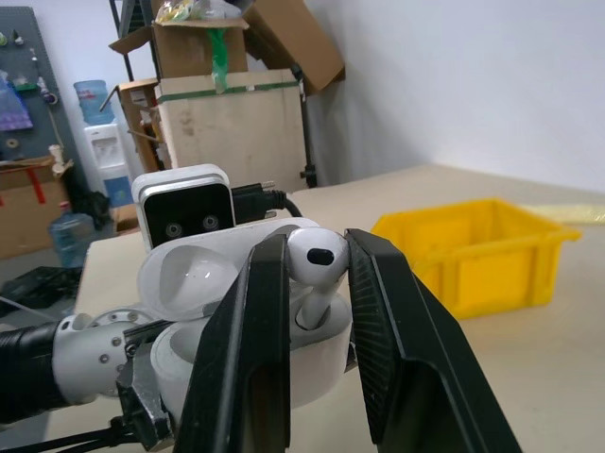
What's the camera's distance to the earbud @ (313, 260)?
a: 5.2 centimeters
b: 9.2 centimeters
b
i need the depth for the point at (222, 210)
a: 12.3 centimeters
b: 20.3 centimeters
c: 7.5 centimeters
b
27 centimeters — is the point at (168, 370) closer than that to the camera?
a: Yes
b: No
a
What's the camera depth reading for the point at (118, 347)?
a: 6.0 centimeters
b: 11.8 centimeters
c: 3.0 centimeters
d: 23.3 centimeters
d
